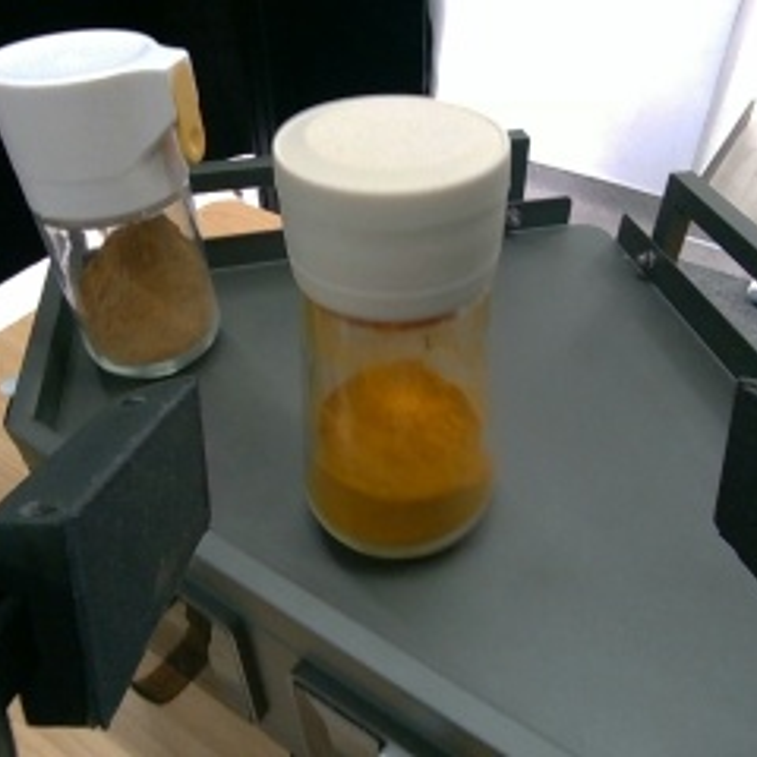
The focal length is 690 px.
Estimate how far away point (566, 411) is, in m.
0.284
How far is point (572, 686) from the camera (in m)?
0.201
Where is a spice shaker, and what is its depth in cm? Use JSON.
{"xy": [392, 165], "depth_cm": 14.9}
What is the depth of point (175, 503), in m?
0.088
